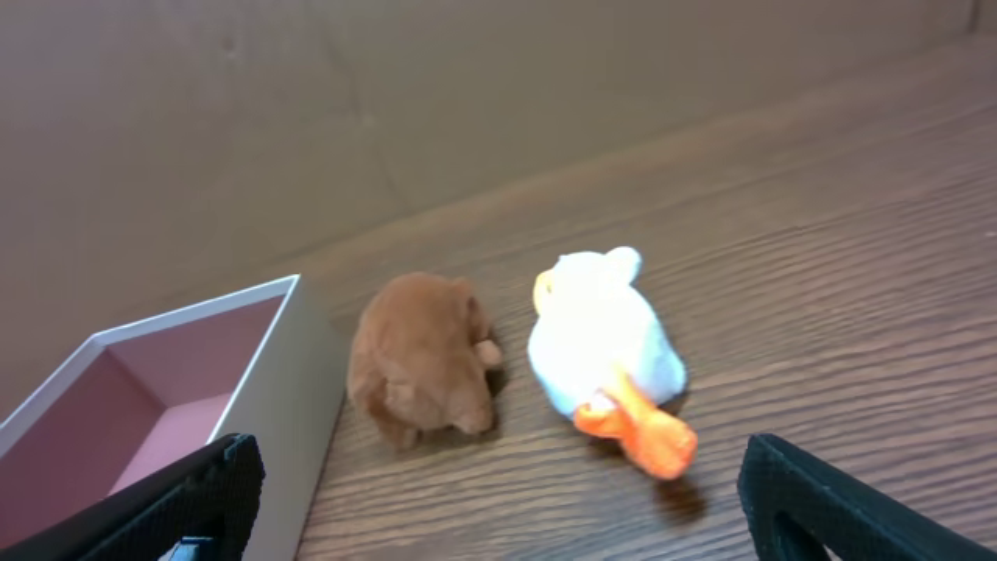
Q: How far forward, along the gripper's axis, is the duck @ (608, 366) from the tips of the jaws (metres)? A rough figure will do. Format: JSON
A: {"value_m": 0.14}
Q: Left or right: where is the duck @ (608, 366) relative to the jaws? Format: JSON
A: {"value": "right"}
